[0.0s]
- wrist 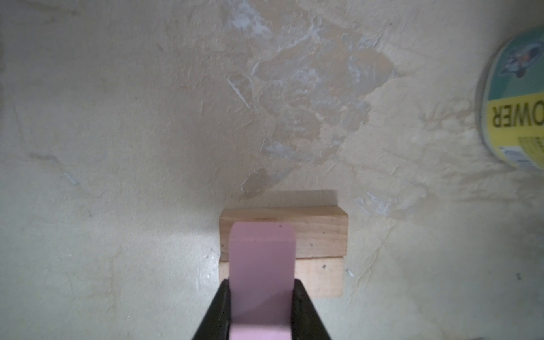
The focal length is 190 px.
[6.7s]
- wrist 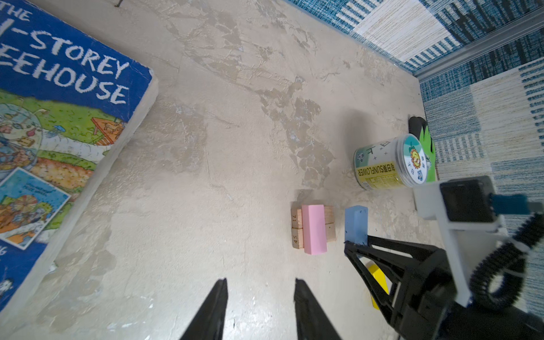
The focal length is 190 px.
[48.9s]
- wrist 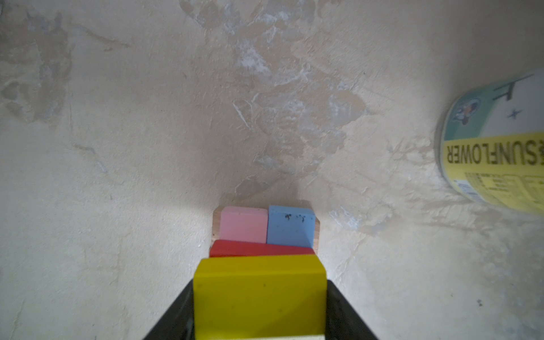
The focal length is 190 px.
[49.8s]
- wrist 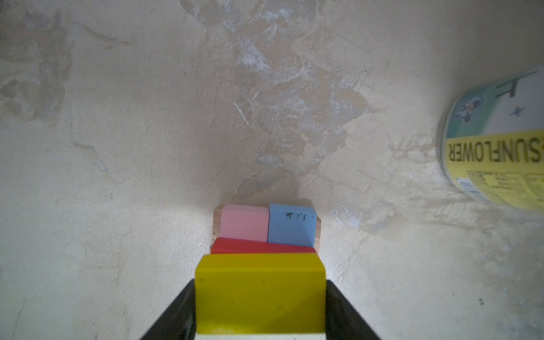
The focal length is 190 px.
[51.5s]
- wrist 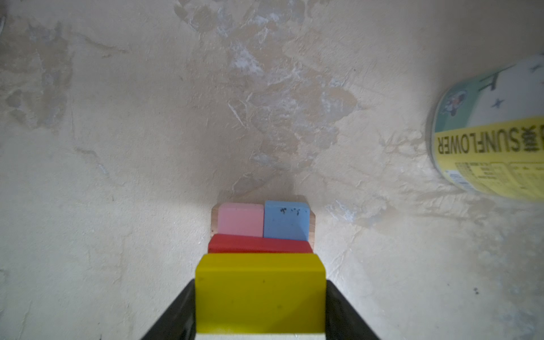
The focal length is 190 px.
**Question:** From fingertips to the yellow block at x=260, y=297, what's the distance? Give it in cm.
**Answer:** I estimate 0.9 cm.

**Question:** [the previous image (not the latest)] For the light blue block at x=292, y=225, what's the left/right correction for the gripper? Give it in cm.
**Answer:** 2.0 cm right to line up with the light blue block at x=292, y=225.

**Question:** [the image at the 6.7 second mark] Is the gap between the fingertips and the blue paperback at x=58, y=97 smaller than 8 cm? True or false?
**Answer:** false

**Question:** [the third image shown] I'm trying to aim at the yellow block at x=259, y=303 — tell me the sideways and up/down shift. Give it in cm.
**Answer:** About 0.0 cm left and 0.2 cm down.

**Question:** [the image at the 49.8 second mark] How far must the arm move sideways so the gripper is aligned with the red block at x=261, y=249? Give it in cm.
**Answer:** 0.1 cm right, roughly.

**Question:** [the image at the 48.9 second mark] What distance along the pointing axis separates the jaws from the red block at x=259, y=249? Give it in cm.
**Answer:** It's 1.7 cm.

